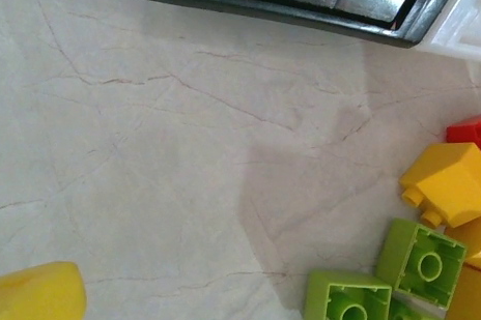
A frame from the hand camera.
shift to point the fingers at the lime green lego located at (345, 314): 1.1 in right, 3.2 in down
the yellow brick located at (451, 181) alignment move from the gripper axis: 3.1 in right, 1.3 in down
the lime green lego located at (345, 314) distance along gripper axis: 2.3 in
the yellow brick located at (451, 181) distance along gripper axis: 3.6 in
